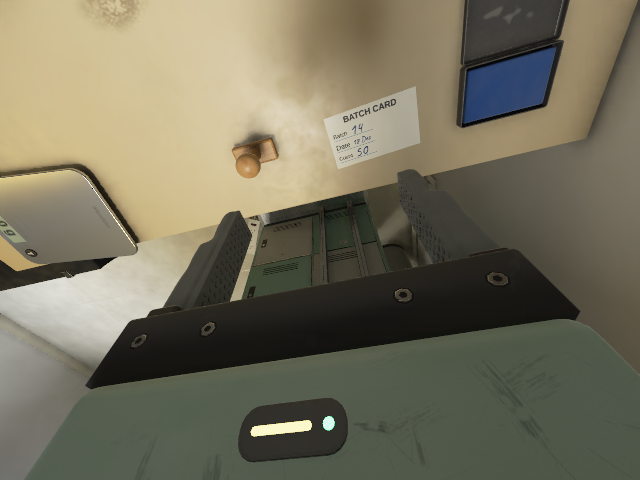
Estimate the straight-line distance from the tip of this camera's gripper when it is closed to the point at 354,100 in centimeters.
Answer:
25.5

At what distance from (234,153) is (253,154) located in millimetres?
51

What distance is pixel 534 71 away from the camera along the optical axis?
0.309 metres

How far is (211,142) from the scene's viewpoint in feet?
1.206

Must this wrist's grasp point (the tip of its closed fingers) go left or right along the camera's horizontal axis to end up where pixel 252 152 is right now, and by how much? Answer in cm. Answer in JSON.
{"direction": "left", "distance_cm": 9.3}

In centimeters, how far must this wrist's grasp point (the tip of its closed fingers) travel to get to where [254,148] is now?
25.1

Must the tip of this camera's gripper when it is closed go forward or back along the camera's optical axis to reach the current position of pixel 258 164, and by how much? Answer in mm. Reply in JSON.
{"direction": "forward", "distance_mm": 170}

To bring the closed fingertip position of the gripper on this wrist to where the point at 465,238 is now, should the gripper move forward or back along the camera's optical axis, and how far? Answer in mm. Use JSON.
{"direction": "back", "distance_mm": 66}

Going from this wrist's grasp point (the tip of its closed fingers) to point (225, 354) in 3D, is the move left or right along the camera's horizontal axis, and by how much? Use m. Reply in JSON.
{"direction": "left", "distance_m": 0.021}

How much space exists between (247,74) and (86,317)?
265.3 cm

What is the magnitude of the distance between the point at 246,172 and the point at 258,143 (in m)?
0.063

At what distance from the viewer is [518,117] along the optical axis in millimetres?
353

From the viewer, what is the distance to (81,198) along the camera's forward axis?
0.399 metres

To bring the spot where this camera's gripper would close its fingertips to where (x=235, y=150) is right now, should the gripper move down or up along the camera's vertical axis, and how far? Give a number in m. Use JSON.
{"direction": "up", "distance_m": 0.108}

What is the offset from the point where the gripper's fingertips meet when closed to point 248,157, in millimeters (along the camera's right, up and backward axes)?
(-89, 83, -162)

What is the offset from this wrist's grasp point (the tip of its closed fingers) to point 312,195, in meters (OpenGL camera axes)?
(-0.012, 0.055, -0.271)

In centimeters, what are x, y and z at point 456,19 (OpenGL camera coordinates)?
(15.8, 25.5, -28.9)

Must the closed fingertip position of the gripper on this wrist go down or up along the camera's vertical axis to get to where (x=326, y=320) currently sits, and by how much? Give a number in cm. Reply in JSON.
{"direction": "down", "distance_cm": 3.9}

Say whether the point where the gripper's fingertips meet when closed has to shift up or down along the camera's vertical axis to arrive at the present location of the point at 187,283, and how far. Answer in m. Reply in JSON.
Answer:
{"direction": "down", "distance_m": 0.039}

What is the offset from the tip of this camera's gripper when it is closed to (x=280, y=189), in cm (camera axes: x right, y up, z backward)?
(-6.5, 6.3, -26.3)
